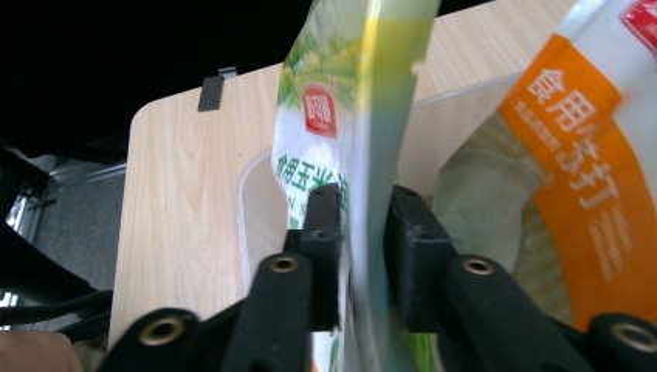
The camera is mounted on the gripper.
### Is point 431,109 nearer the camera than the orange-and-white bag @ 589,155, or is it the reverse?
The orange-and-white bag @ 589,155.

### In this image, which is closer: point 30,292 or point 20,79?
Point 30,292.

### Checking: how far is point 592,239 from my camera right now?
10.6 cm.

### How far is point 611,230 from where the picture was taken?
10.1 cm.

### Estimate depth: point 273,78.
34.0 cm.

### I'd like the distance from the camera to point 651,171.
9.5 cm.

